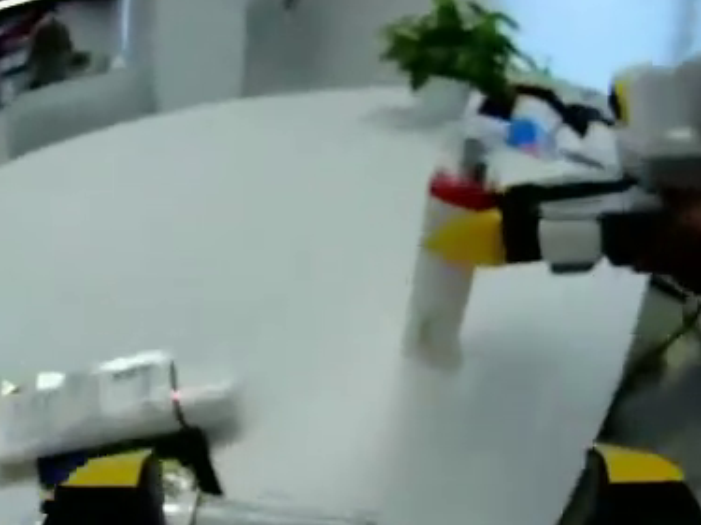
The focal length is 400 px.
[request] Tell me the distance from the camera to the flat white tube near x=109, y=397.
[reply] 0.189 metres
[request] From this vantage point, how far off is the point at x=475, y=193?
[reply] 0.213 metres
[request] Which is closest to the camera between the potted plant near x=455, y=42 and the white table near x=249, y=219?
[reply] the white table
